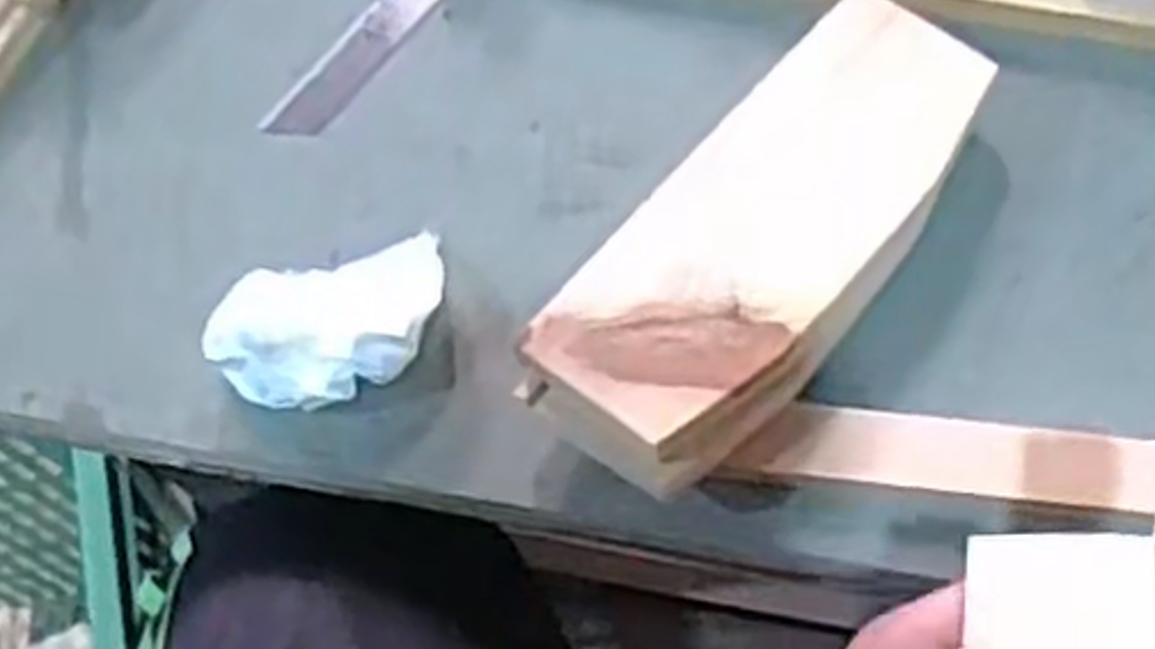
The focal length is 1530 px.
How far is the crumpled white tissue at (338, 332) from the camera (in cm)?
50.4
